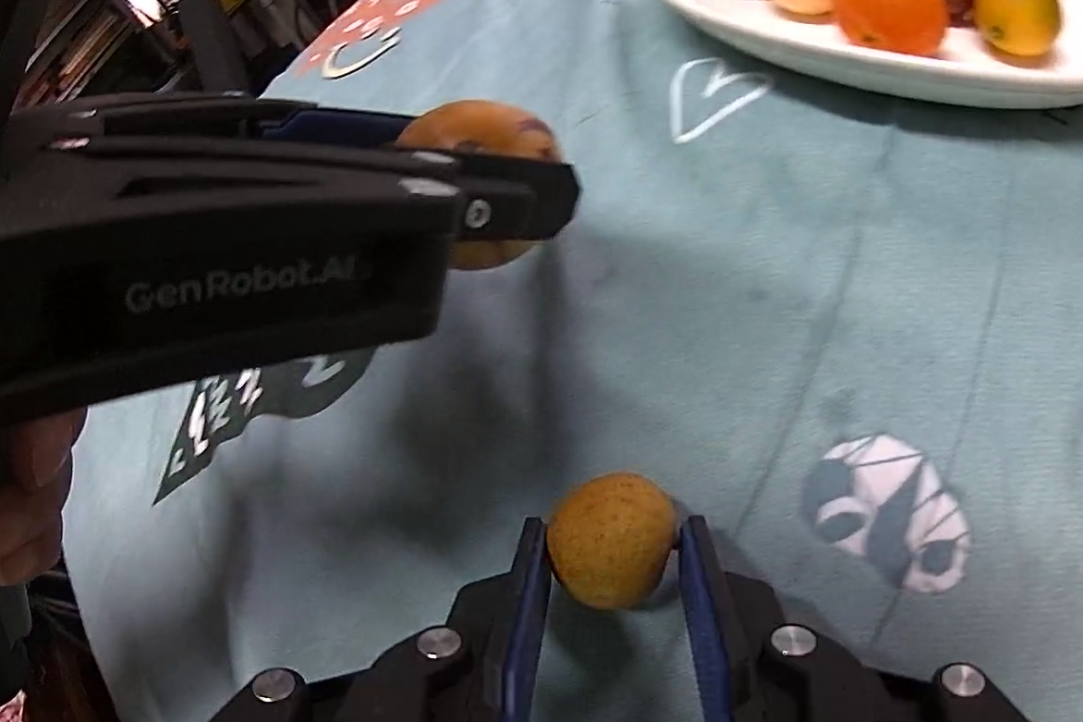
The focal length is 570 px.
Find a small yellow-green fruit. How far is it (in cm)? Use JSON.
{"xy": [613, 532], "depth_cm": 10.6}
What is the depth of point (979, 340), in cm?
13.1
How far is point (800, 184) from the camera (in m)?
0.168
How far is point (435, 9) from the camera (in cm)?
31.5
